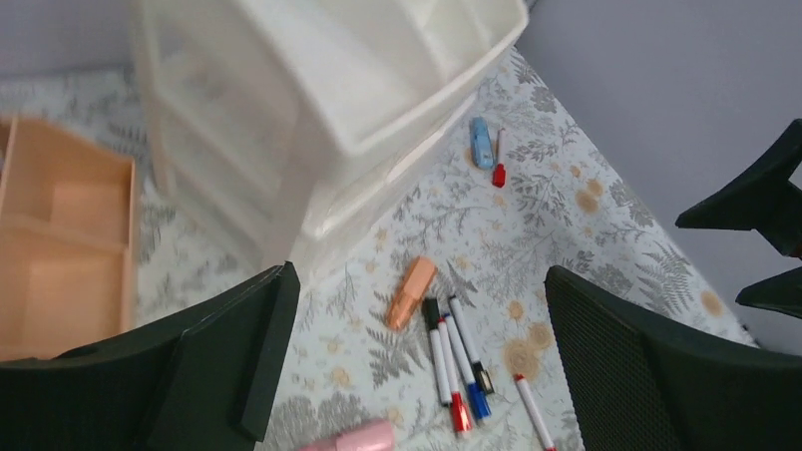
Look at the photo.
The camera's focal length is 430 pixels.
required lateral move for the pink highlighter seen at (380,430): left
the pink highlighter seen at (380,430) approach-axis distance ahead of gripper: 1 cm
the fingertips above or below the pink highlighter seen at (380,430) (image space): above
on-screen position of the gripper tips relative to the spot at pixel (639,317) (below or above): above
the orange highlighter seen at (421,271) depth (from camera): 45 cm
